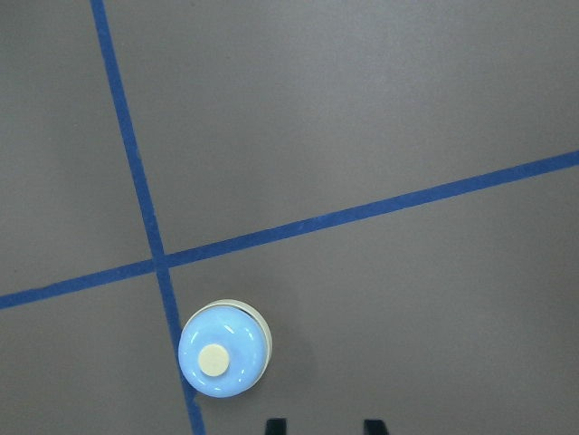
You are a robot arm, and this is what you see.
1. How far is pixel column 212, row 182 from me, looking through this camera? In cm, please. Reply in plain English.
About 31.3 centimeters.
2. What's the camera depth reading for pixel column 422, row 420? In cm, please. Reply in plain English.
Roughly 29.4 centimeters.
3. Distance from camera to pixel column 399, row 117: does it exceed 20 centimeters? (yes/no)
yes
4. How far into the scene is pixel column 369, row 390, counting from the camera? In cm, please. Reply in plain English.
About 29.8 centimeters.
5. Next, the distance between pixel column 399, row 117 and pixel column 508, row 183. In cm, please. Reply in plain English.
9.0 centimeters
